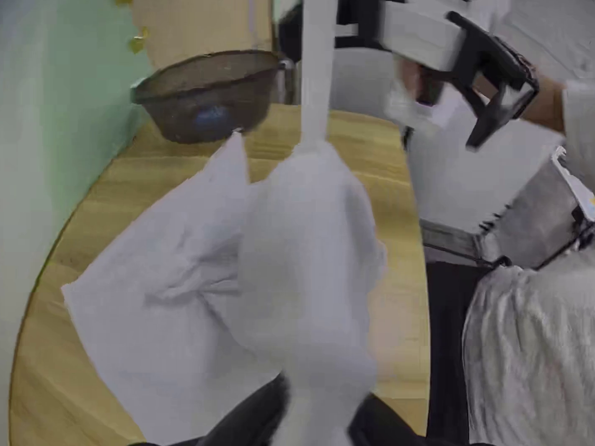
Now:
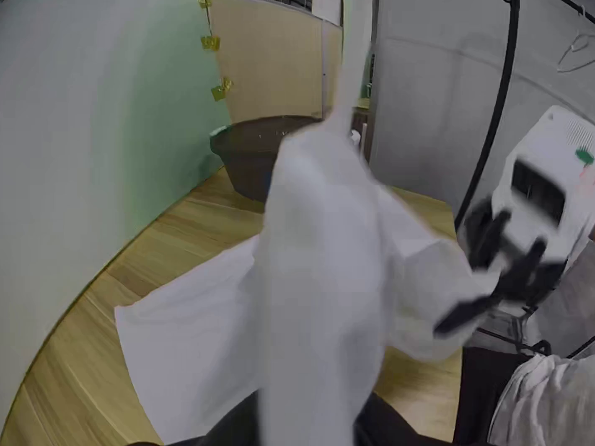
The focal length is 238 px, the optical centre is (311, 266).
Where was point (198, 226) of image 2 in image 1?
[133, 184]
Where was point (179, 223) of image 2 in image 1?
[113, 187]
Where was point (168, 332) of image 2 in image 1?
[121, 301]
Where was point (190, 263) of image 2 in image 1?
[129, 223]
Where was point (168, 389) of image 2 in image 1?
[136, 361]
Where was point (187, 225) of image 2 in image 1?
[122, 187]
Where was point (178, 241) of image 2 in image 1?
[115, 204]
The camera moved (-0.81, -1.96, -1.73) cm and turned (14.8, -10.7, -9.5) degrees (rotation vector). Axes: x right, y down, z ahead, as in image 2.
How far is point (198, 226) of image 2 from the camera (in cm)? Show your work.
Match in image 1: (133, 184)
Lens distortion: too large to triangulate
Estimated depth ≈ 51.1 cm
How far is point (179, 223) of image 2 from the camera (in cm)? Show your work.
Match in image 1: (113, 187)
Lens distortion: too large to triangulate
Estimated depth ≈ 52.2 cm
